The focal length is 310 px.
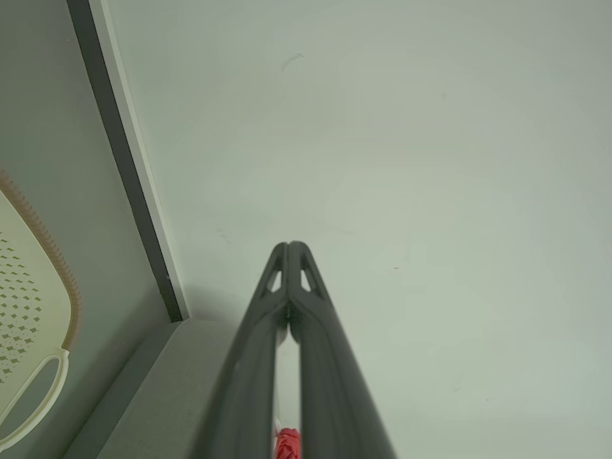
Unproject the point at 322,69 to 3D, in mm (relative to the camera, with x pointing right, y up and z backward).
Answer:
(24, 224, -432)

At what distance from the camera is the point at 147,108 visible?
1.633 ft

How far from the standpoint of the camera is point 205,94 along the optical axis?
47.3 cm

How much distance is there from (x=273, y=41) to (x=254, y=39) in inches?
1.12

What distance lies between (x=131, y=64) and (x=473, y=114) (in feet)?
1.684

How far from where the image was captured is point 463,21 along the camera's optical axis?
0.377 metres

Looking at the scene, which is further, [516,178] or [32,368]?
[516,178]

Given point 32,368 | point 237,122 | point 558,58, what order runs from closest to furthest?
1. point 32,368
2. point 558,58
3. point 237,122

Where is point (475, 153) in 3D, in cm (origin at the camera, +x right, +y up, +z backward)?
(23.5, 10.6, -44.3)

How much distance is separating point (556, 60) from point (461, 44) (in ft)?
0.368

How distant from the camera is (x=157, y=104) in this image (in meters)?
0.493

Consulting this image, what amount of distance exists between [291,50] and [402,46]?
0.489 ft

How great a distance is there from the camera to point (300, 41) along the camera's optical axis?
42.1 centimetres

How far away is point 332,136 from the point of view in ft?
1.539

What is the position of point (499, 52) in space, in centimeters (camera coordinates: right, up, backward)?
(23.7, 21.7, -38.3)

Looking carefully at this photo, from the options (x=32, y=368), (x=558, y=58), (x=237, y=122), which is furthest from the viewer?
(x=237, y=122)

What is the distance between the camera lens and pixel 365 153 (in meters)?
0.471

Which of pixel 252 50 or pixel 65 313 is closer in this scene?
pixel 65 313

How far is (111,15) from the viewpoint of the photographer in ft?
1.370

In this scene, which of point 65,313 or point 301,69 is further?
point 301,69

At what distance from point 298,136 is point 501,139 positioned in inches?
10.99

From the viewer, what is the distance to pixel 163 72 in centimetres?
46.8

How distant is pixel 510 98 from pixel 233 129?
387 mm
